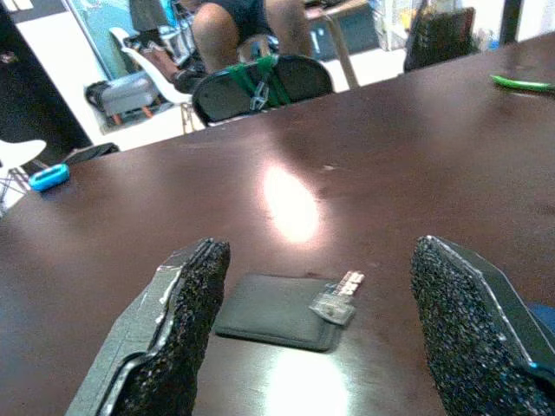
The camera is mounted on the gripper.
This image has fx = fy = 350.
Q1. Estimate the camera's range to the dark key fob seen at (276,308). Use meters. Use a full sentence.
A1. The dark key fob seen at (276,308) is at a depth of 0.286m.

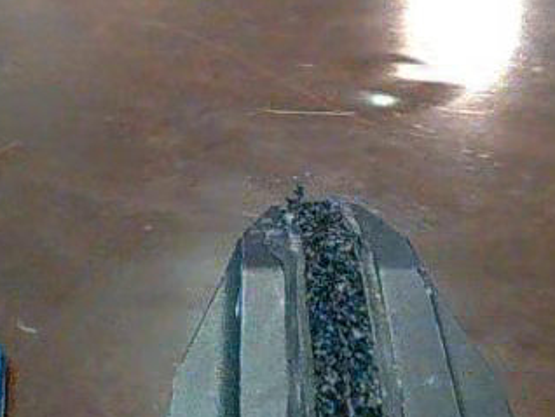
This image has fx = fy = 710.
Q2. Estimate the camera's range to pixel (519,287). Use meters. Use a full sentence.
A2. Pixel (519,287) is at a depth of 0.184m.

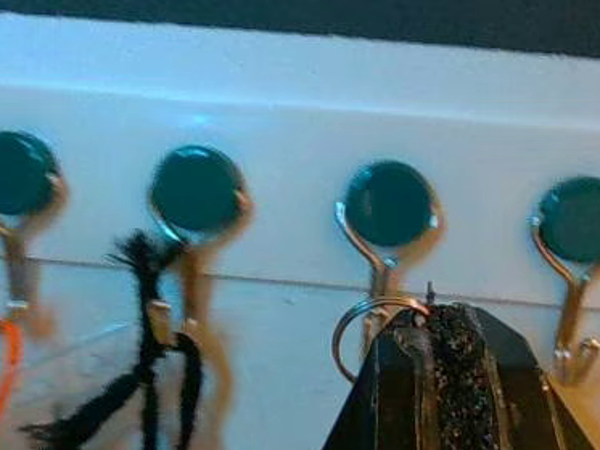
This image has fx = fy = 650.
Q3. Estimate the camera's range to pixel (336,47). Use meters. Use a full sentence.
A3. Pixel (336,47) is at a depth of 0.141m.

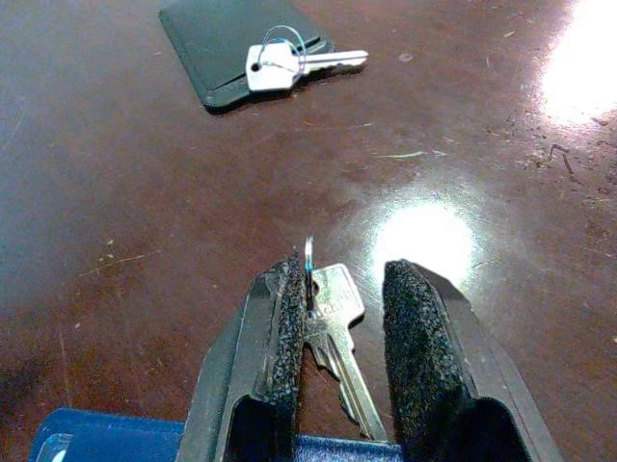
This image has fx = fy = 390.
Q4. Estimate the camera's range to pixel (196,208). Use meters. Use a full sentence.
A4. Pixel (196,208) is at a depth of 0.147m.

